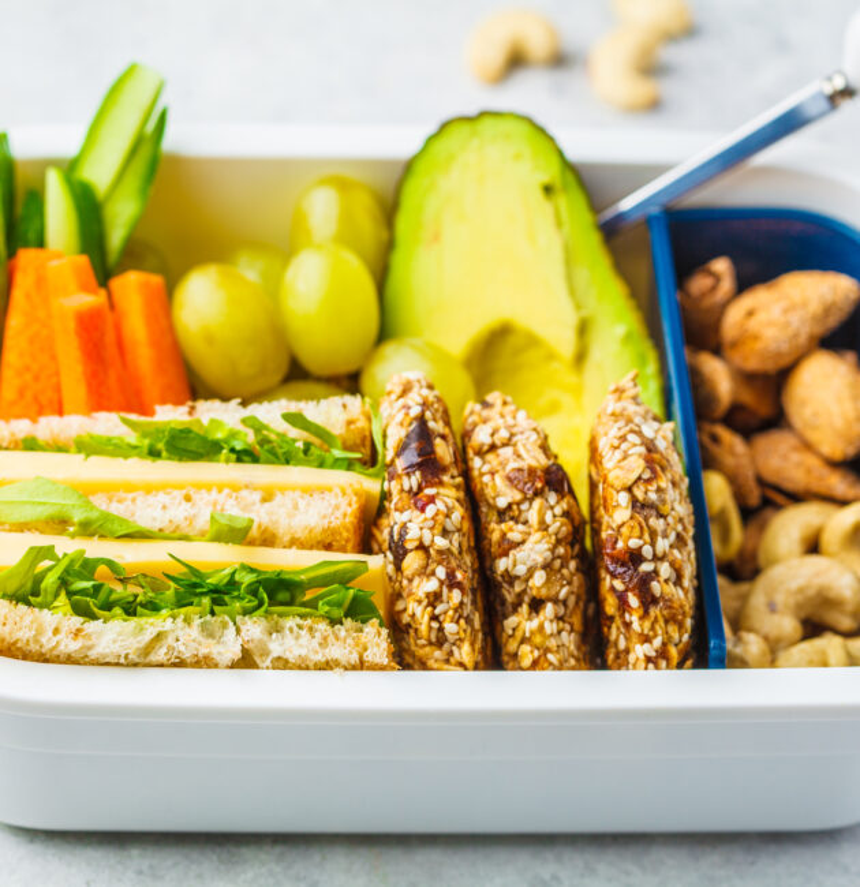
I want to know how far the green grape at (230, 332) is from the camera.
33 cm

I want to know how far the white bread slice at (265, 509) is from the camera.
28 cm

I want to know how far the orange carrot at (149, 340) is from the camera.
33 cm

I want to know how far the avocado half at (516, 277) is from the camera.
33 cm

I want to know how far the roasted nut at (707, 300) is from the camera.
34 cm

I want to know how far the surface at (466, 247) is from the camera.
33 cm

